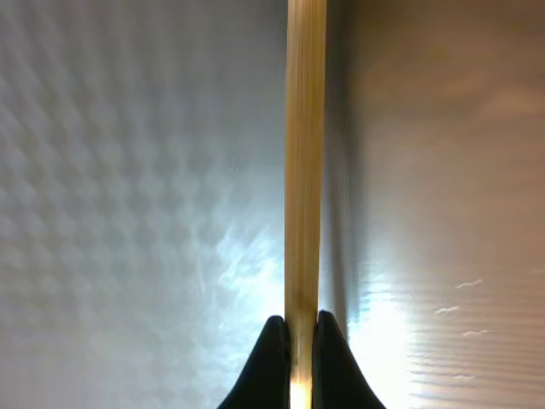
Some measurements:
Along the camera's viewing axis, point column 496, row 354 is 18 cm out.
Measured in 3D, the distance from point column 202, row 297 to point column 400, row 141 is 13 cm.
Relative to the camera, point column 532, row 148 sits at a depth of 16 cm.
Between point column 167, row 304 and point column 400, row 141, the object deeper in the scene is point column 167, row 304.
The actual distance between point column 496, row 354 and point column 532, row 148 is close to 10 cm.
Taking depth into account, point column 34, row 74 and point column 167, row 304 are 13 cm apart.
